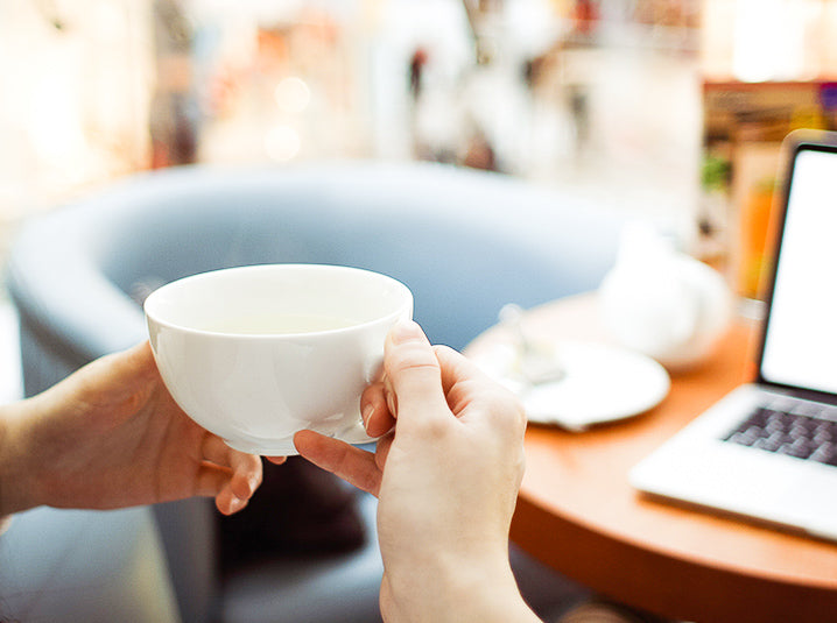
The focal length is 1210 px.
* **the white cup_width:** 12 cm
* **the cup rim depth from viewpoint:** 52 cm
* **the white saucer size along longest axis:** 14 cm
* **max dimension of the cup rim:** 12 cm
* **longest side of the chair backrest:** 71 cm
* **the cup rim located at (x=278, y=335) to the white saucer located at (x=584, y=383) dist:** 38 cm
